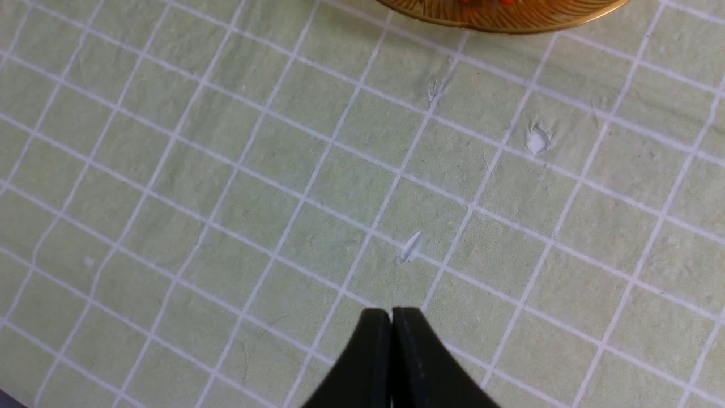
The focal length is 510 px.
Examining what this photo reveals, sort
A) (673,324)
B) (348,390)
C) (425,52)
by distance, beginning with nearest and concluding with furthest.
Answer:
1. (348,390)
2. (673,324)
3. (425,52)

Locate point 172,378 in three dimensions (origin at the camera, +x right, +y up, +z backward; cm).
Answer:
(-12.5, -10.3, -32.0)

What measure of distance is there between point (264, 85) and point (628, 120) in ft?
0.737

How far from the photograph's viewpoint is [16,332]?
33.8 cm

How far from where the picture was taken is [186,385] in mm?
319

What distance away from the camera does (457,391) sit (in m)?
0.080

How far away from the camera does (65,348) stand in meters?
0.332

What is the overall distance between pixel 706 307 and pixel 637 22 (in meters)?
0.170

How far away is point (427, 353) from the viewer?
0.302ft

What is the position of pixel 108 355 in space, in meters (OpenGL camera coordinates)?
(-0.168, -0.090, -0.328)

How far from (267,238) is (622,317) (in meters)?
0.214

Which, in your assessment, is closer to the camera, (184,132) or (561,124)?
(561,124)

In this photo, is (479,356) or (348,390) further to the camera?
(479,356)

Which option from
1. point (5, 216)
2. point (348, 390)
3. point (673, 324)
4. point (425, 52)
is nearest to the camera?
point (348, 390)

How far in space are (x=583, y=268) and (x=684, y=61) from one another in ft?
0.447

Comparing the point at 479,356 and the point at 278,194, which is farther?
the point at 278,194

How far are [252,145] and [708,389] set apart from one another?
11.83 inches

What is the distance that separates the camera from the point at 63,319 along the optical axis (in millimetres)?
335

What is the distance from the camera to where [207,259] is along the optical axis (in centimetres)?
32.7

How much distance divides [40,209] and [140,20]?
145mm

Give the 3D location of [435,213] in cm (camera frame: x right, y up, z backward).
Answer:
(3.8, 0.0, -31.2)

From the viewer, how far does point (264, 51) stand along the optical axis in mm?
338

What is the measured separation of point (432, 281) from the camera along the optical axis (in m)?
0.307
